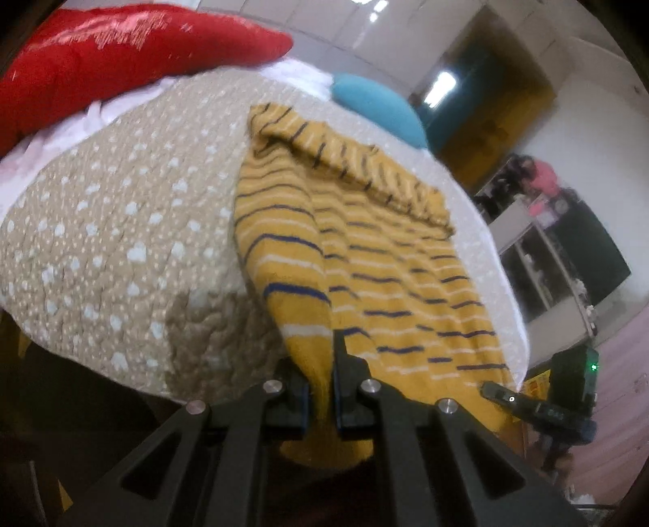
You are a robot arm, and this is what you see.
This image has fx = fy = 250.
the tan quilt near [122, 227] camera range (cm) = 14.9
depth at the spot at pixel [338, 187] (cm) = 31.6
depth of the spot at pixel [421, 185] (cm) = 42.6
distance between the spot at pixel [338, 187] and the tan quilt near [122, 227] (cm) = 25.8
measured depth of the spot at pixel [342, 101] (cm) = 74.1
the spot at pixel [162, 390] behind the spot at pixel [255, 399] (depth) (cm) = 4.9
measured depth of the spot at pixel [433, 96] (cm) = 243.4
